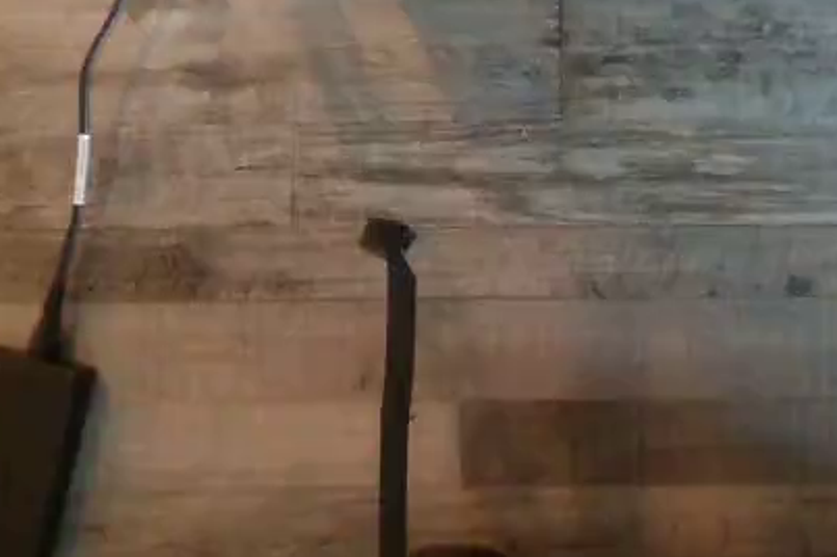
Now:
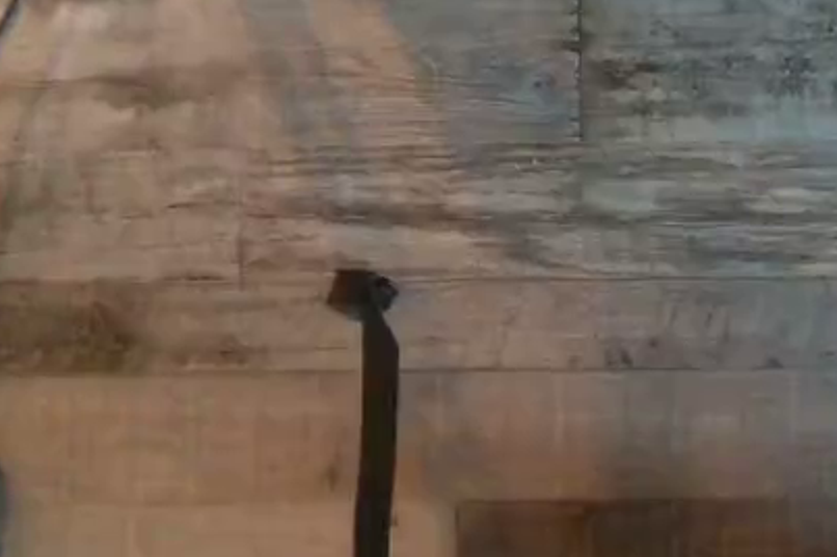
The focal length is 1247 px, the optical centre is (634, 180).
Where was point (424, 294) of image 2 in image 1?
[436, 237]
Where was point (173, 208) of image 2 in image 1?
[239, 170]
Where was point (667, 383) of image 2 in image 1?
[628, 309]
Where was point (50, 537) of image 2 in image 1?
[140, 430]
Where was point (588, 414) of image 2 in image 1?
[566, 333]
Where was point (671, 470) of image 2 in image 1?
[631, 378]
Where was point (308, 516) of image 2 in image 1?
[344, 412]
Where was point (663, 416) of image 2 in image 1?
[625, 335]
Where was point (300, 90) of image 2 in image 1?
[339, 77]
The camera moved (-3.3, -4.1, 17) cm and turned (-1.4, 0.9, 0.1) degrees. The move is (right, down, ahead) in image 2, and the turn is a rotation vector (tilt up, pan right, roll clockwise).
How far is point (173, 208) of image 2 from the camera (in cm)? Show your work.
Match in image 1: (239, 170)
Lens distortion: small
Corrected for the turn = (239, 170) rotated by (1.4, -0.9, -0.1) degrees = (217, 140)
Shift in y = 140 - 208 = -68 px
Pixels from centre = 140 - 180 = -40 px
Depth = (focal length * move down - pixels from centre * move ahead) / shift = (1247 * (-4.1) - (-40) * 17) / (-68) = (-5112.7 - (-680)) / (-68) = -4432.7 / (-68) = 65.2 cm
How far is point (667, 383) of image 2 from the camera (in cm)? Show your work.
Match in image 1: (628, 309)
Lens distortion: small
Corrected for the turn = (628, 309) rotated by (1.4, -0.9, -0.1) degrees = (609, 278)
Shift in y = 278 - 383 = -105 px
Pixels from centre = 278 - 180 = 98 px
Depth = (focal length * move down - pixels from centre * move ahead) / shift = (1247 * (-4.1) - 98 * 17) / (-105) = (-5112.7 - 1666) / (-105) = -6778.7 / (-105) = 64.6 cm
